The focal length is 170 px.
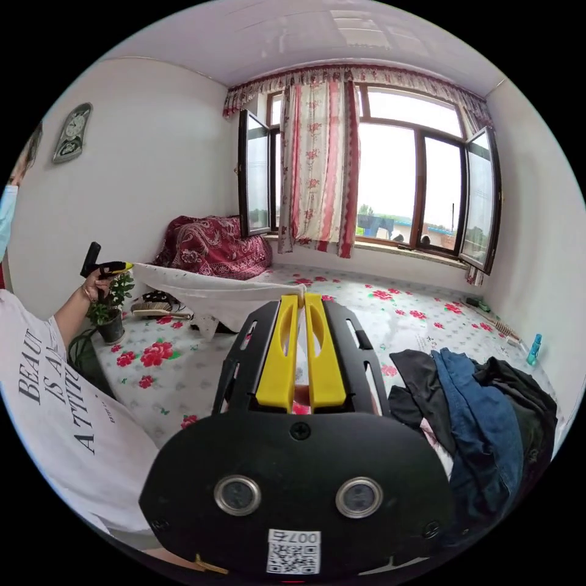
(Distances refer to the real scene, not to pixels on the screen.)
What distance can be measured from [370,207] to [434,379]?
1823 millimetres

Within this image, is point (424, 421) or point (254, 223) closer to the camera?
point (424, 421)

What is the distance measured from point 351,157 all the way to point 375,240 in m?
0.977

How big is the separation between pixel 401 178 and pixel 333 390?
7.447 feet

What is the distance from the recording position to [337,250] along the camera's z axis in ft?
5.921

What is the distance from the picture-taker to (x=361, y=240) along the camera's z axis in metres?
1.872

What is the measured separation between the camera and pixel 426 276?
161.0 cm

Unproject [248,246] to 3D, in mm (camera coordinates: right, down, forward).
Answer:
(-464, -563, 1791)

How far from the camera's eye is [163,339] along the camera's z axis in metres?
0.831

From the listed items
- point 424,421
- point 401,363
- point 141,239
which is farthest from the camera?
point 141,239

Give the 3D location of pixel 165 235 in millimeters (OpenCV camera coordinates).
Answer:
(-1174, -588, 1281)

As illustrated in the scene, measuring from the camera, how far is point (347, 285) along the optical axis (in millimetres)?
1649

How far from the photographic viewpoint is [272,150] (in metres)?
1.662

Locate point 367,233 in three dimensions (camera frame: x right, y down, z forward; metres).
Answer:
(0.918, -0.781, 1.862)

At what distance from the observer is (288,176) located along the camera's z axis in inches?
60.28

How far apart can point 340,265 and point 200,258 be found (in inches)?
58.18

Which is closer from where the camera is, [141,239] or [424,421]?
[424,421]

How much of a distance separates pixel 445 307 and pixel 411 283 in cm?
53.1

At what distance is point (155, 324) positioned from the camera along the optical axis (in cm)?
94.9

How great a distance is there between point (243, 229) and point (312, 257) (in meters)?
0.854

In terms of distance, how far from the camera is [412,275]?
5.480ft

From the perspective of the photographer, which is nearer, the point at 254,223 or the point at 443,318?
the point at 443,318

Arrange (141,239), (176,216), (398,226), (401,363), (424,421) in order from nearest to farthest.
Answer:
(424,421) → (401,363) → (141,239) → (176,216) → (398,226)
